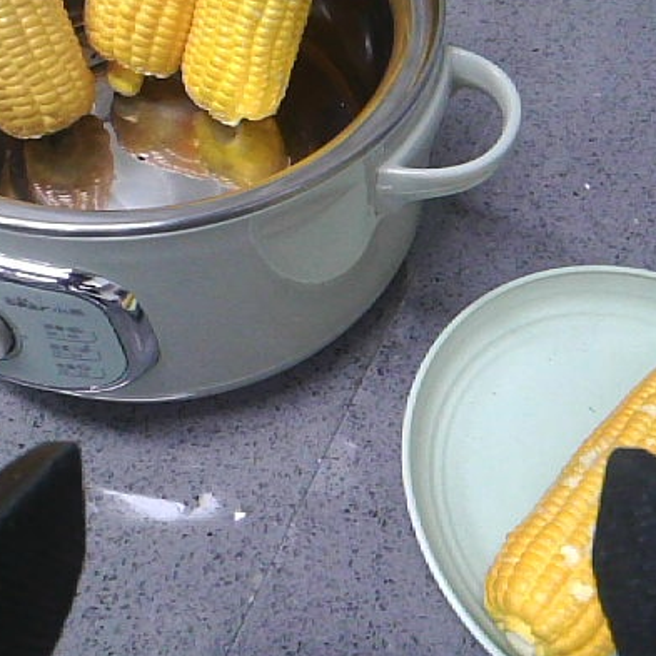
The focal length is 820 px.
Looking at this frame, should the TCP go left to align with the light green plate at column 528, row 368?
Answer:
No
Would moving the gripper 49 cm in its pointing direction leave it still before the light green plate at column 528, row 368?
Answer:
No
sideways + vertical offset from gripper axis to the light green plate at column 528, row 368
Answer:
8.4 cm to the right, 9.5 cm down
